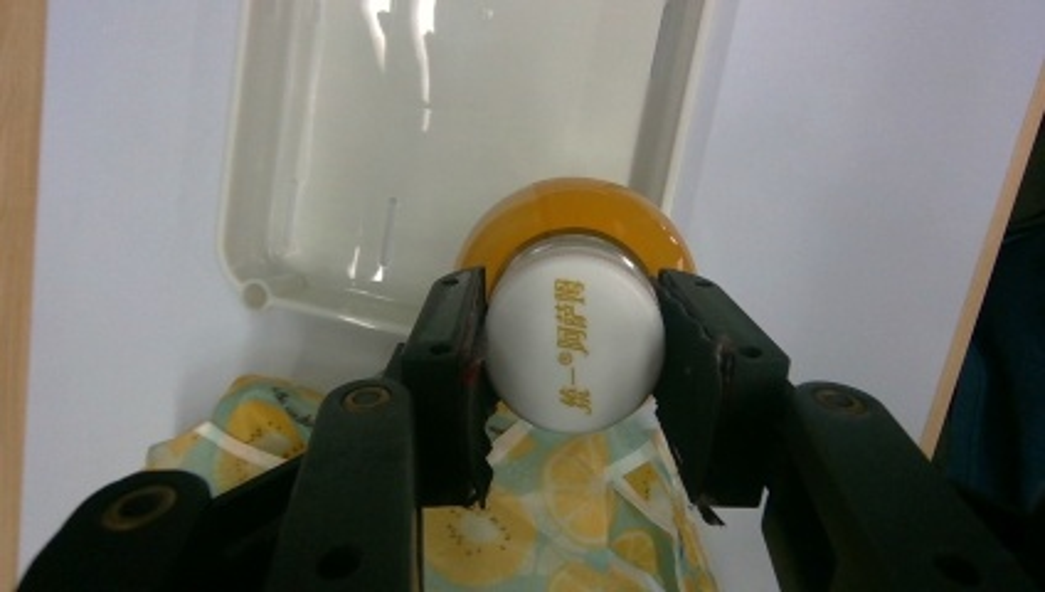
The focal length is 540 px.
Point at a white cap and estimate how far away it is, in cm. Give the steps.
Pixel: (575, 326)
Opposite edges: (486, 333), (661, 333)
Span in pixels = 661 - 486 = 175 px
Real span ~ 3.0 cm
Depth = focal length * real span / span in pixels = 540 * 3.0 / 175 = 9.3 cm
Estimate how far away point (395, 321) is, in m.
0.27
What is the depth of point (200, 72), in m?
0.28
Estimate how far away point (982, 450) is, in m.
0.34
